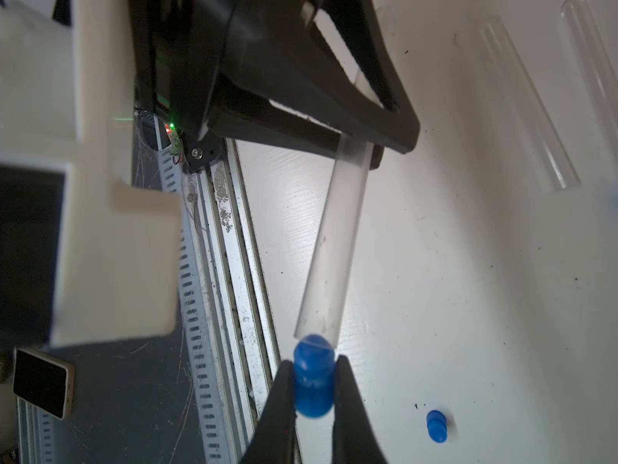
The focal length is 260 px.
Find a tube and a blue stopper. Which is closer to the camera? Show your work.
Tube: pixel (518, 86), depth ~ 21.7 cm
Blue stopper: pixel (314, 352), depth ~ 8.6 cm
Comparison: 8.6 < 21.7
Closer: blue stopper
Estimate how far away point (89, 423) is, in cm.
40.4
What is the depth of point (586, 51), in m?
0.201
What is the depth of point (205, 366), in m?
0.324
